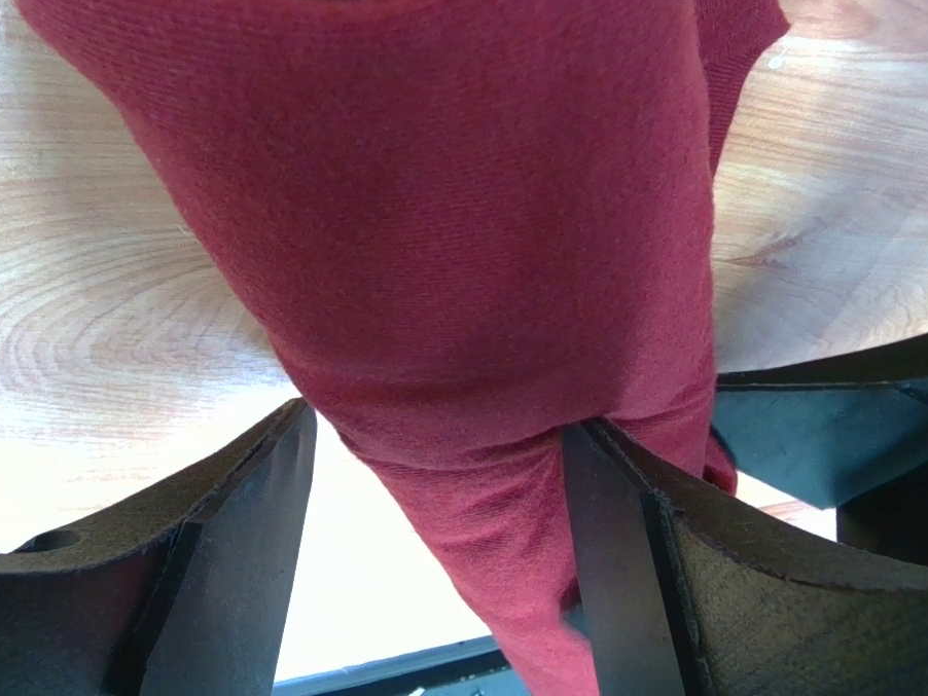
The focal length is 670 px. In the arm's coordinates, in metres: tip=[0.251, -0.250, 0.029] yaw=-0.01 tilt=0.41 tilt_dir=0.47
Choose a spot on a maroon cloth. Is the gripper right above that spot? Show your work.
Maroon cloth: pixel (429, 123)
Where the gripper would land: (438, 417)
Offset right in the picture ≈ -0.004 m
Offset up in the picture ≈ 0.070 m
Picture right, in the arm's axes = (cos(yaw), sin(yaw)) = (cos(-0.01), sin(-0.01)) = (1.000, -0.010)
Picture up, in the arm's axes = (-sin(yaw), cos(yaw)) = (0.010, 1.000)
Move = offset right × picture right + offset up × picture up = -0.004 × (1.000, -0.010) + 0.070 × (0.010, 1.000) = (-0.003, 0.070) m
Target = tip + move = (0.251, -0.250) + (-0.003, 0.070) = (0.248, -0.180) m
Length of the move = √((-0.003)² + 0.070²) = 0.070 m
Lined up (within 0.02 m)? 0.070 ≥ 0.02, so no
